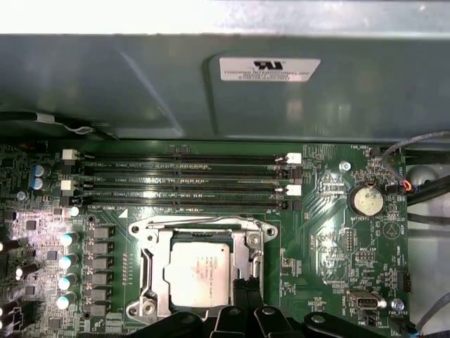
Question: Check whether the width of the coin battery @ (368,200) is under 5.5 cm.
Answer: Yes

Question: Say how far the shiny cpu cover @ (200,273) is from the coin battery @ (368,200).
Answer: 12.4 cm

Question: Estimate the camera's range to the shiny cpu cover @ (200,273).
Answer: 18.5 cm

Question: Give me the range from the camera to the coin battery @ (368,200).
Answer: 18.8 cm

